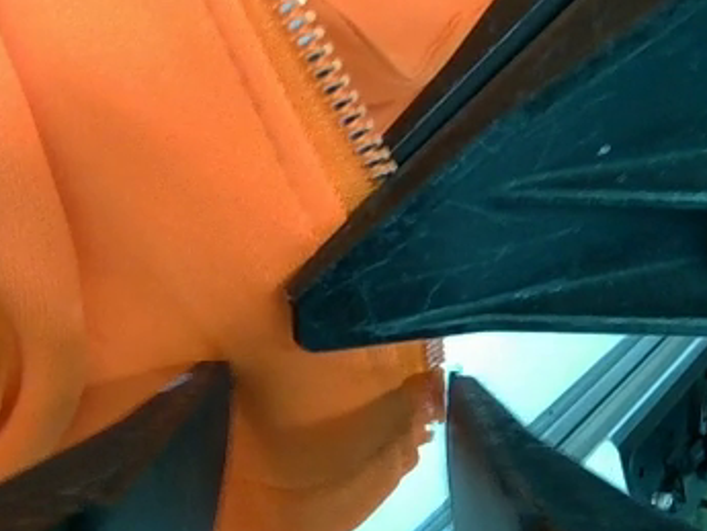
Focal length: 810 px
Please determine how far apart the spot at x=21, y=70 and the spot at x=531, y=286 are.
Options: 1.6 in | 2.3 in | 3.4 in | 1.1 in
3.4 in
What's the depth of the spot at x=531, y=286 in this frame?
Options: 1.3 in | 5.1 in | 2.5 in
5.1 in
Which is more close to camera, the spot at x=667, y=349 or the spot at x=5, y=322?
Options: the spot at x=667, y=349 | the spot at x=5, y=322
the spot at x=5, y=322
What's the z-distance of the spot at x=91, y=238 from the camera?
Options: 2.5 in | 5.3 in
5.3 in
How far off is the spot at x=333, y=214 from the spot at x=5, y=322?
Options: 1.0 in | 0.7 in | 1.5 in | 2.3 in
2.3 in
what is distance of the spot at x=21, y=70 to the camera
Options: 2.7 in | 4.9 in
4.9 in
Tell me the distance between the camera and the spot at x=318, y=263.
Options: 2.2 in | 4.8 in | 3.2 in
4.8 in
